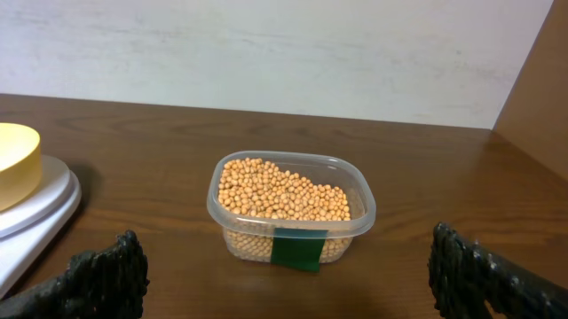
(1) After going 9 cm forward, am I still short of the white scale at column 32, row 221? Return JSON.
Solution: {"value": true}
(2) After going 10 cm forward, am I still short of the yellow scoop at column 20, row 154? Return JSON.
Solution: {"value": true}
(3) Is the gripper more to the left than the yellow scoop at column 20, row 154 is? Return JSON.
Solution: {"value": false}
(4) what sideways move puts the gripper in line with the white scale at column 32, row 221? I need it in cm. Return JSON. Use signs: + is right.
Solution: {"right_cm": -23.5}
